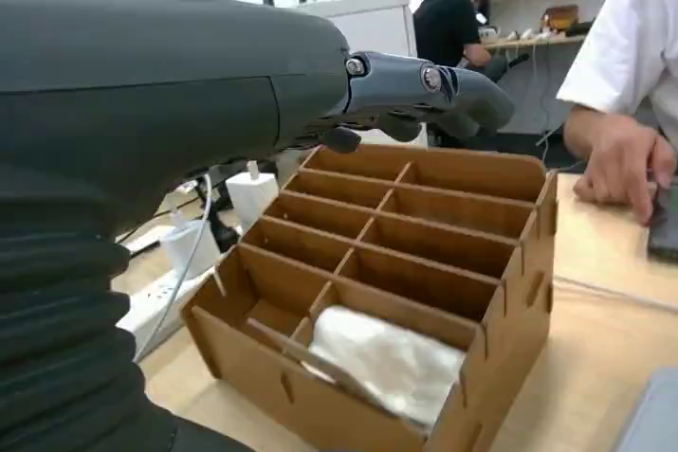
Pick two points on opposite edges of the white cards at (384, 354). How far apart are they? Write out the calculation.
Physical span ≈ 3.5 cm
Endpoints: (366, 389), (399, 327)
Apparent span = √((399 − 366)² + (389 − 327)²) = 70 px
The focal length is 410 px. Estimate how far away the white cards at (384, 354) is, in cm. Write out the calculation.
Distance = focal length × physical span ÷ apparent span = 410 × 3.5 ÷ 70 = 20.5 cm
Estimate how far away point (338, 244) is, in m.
0.274
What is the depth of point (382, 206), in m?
0.275
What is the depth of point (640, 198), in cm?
42.8
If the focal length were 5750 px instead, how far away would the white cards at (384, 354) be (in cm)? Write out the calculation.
Distance = focal length × physical span ÷ apparent span = 5750 × 3.5 ÷ 70 = 287.5 cm
